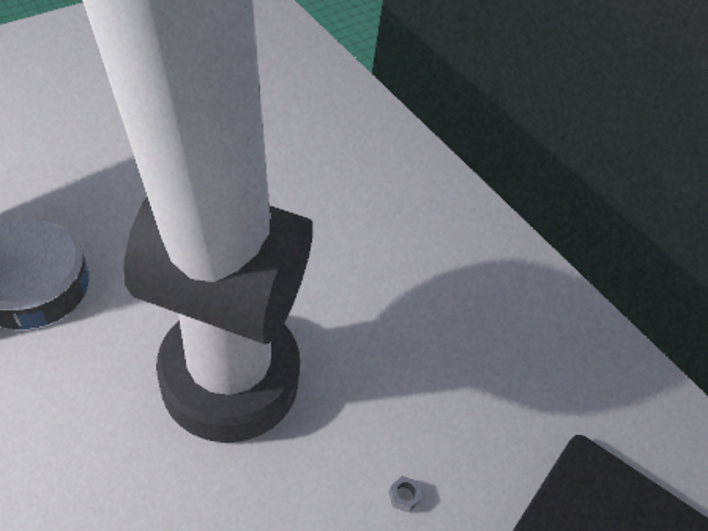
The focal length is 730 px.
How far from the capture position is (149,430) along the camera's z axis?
499 millimetres

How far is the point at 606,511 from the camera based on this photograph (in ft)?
1.595

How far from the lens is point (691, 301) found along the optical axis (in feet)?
2.752

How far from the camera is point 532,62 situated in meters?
0.892

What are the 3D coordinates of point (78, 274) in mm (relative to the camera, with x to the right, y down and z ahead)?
(-204, 7, 536)

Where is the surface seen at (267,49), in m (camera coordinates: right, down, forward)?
(-0.091, -0.226, 0.774)

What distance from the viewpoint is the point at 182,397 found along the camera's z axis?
0.479m

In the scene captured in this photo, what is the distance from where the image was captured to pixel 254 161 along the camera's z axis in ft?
1.049

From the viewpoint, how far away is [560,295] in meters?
0.612

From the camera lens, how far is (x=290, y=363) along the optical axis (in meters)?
0.504

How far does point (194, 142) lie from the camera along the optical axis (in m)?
0.284

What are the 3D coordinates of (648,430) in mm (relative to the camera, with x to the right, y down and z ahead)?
(218, 123, 541)
